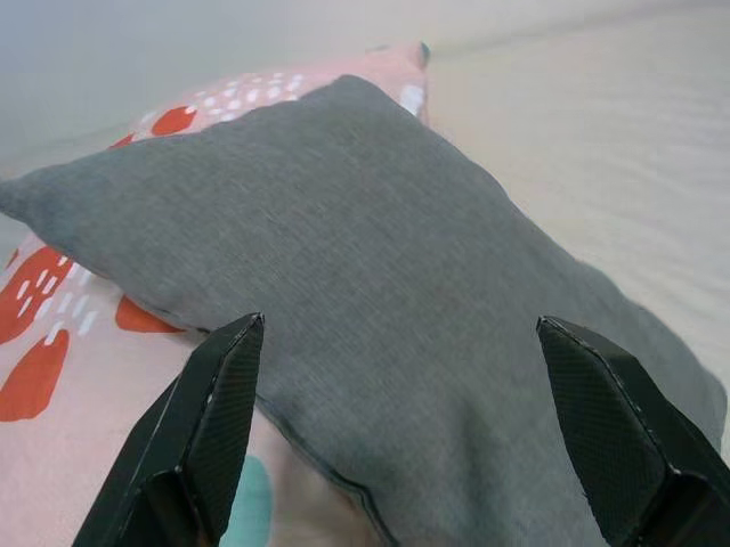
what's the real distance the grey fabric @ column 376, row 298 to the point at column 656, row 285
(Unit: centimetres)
Just about 35.8 centimetres.
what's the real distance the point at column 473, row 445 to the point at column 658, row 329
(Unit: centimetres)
Just about 17.4 centimetres.
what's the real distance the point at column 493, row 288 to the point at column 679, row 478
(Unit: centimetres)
Just about 17.9 centimetres.
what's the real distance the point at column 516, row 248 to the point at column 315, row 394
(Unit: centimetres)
Just about 14.1 centimetres.
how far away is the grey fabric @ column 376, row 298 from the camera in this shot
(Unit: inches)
Around 8.8 inches.
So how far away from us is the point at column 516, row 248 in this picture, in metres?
I'd estimate 0.266 metres.
